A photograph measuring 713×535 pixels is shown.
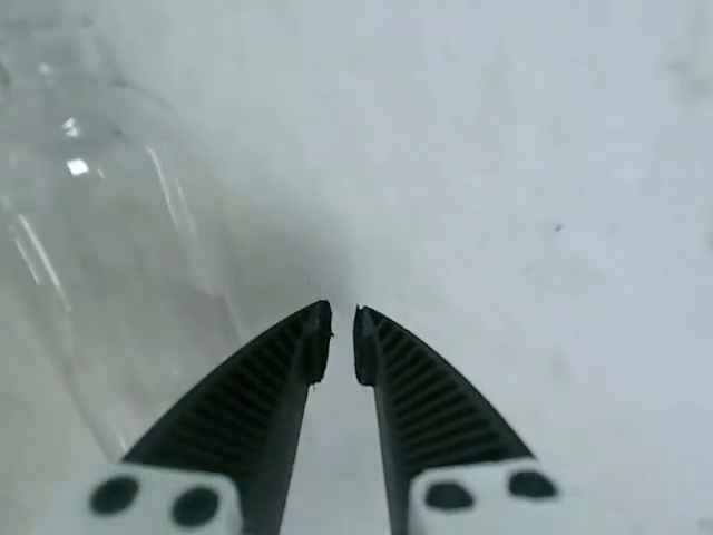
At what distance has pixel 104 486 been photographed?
75mm

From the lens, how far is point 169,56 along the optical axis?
0.110 m

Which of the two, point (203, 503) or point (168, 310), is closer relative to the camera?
point (203, 503)

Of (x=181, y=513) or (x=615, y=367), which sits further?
(x=615, y=367)

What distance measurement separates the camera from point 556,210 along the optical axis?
0.121 meters

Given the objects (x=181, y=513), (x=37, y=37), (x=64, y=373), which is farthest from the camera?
(x=64, y=373)

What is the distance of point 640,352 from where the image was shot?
0.137 meters

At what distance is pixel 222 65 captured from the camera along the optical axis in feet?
0.361

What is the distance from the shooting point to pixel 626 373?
140mm

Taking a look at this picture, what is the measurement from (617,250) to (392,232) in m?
0.056

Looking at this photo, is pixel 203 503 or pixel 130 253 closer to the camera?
pixel 203 503

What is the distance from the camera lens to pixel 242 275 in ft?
0.434

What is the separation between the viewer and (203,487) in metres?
0.075

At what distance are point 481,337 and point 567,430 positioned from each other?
43 mm

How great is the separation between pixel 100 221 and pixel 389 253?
0.073 m

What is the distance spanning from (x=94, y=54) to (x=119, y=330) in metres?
0.072

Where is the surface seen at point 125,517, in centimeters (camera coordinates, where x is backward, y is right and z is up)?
(-7.0, -3.3, -3.5)

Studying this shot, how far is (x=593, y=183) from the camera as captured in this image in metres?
0.118

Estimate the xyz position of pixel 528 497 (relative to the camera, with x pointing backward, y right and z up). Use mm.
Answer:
(-75, 24, -34)

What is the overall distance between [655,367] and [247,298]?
0.113 m

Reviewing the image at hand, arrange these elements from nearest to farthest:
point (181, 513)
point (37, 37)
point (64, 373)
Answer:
1. point (181, 513)
2. point (37, 37)
3. point (64, 373)

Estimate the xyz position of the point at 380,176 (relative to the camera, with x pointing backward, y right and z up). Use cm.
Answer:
(-11.9, 0.3, 2.2)

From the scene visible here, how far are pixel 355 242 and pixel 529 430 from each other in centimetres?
7.9
